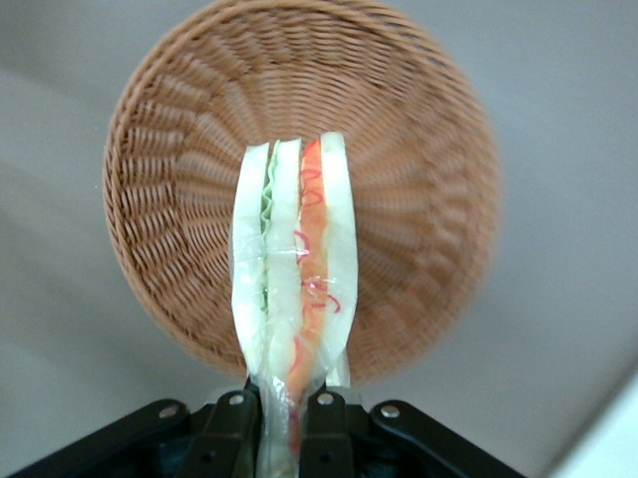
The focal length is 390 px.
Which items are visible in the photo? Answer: Wrapped sandwich, wicker basket, black gripper
What's the z-distance of point (600, 288) from the camera? Answer in centimetres. Answer: 30.9
Give the depth of the sandwich @ (291, 289) relative to the camera. Answer in centimetres. Answer: 15.0
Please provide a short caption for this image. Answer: A gripper holds a plastic-wrapped sandwich above a round wicker basket.
Does the camera see point (291, 19) at a greater distance than point (421, 280)? Answer: no
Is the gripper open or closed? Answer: Closed on an object
